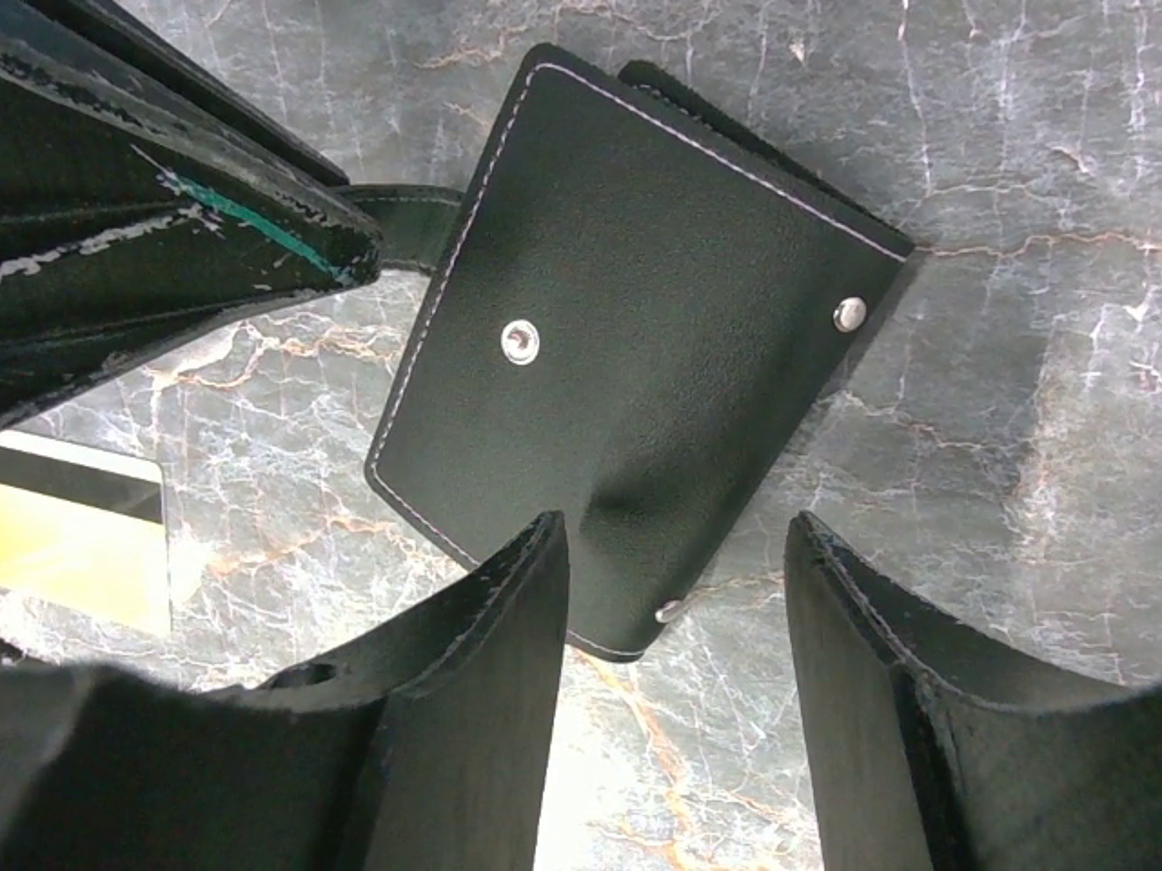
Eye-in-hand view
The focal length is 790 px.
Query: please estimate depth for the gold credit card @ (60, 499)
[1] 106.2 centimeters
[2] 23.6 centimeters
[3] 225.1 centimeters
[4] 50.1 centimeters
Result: 2
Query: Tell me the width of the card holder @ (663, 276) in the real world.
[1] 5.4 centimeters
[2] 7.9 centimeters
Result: 2
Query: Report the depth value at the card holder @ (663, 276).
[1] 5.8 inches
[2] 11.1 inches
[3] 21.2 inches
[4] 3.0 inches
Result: 1
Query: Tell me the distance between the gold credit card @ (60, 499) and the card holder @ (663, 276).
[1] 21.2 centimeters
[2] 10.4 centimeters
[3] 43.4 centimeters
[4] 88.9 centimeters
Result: 1
